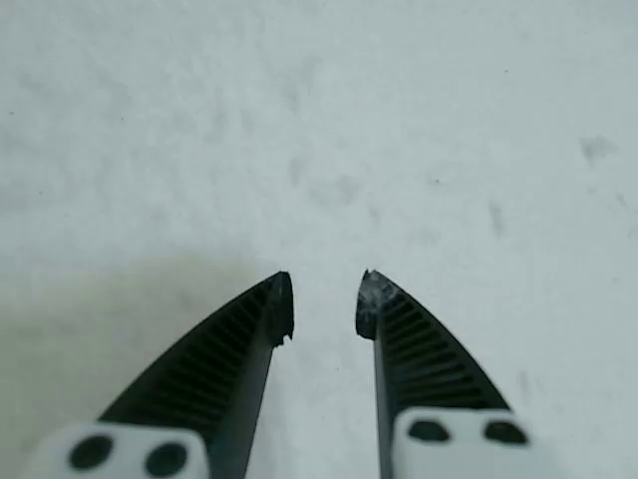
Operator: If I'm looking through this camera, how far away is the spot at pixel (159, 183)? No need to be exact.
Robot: Looking through the camera, the spot at pixel (159, 183) is about 16 cm away.
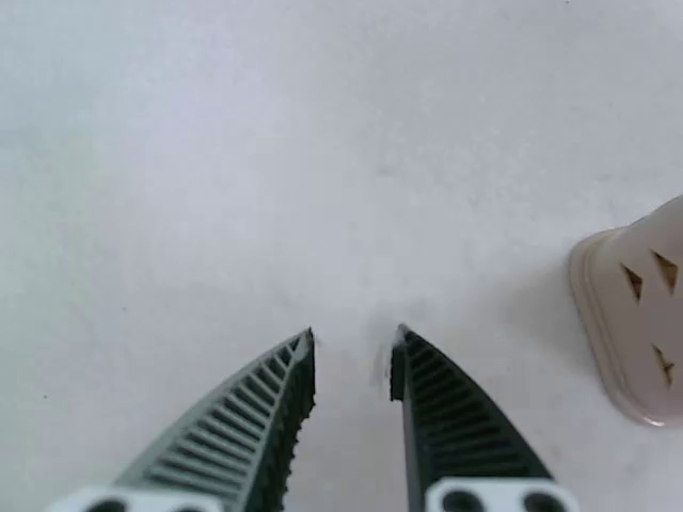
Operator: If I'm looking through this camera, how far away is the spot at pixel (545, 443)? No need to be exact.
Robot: Looking through the camera, the spot at pixel (545, 443) is about 17 cm away.
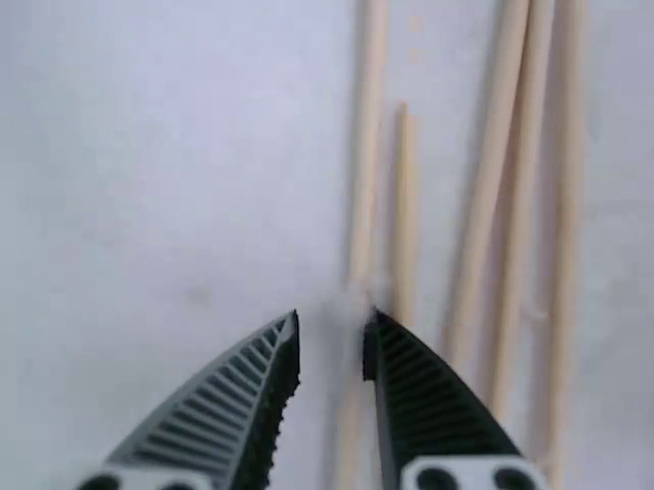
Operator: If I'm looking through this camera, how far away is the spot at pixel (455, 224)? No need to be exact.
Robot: Looking through the camera, the spot at pixel (455, 224) is about 12 cm away.
